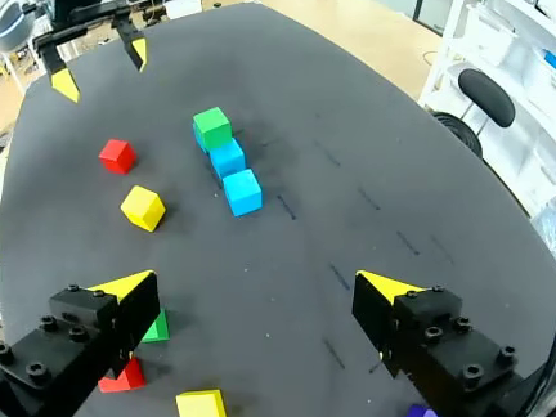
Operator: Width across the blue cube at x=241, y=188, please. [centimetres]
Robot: A grasp on the blue cube at x=241, y=188 requires a jaw opening of about 3.2 centimetres.
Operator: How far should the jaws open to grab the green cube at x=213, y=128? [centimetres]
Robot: The green cube at x=213, y=128 is roughly 3.5 centimetres across.
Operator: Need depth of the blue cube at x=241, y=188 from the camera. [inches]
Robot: Measured from the camera, the blue cube at x=241, y=188 is 10.1 inches away.
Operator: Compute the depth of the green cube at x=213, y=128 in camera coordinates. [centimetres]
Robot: The range from the camera to the green cube at x=213, y=128 is 26.5 centimetres.
